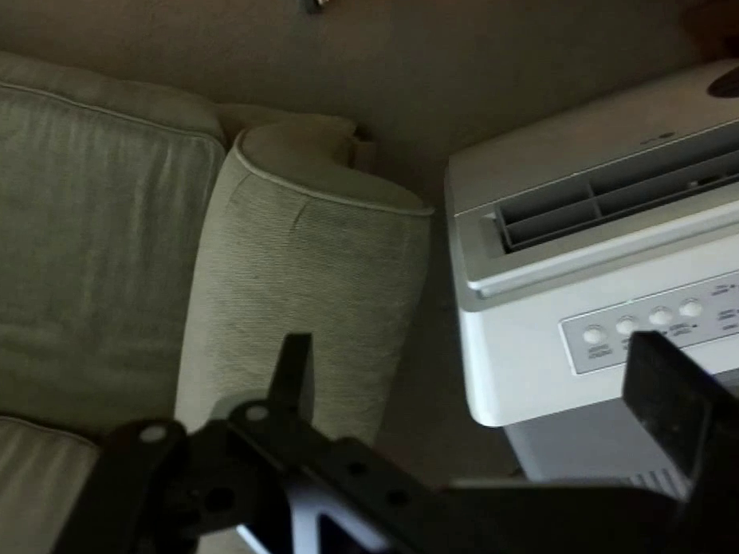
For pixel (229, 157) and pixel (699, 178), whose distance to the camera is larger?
Pixel (229, 157).
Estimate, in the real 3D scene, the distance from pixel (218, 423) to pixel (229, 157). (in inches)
25.7in.
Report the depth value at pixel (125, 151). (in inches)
35.3in.
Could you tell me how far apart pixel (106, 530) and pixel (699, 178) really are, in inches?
21.3in.
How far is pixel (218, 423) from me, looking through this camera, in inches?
4.6in.
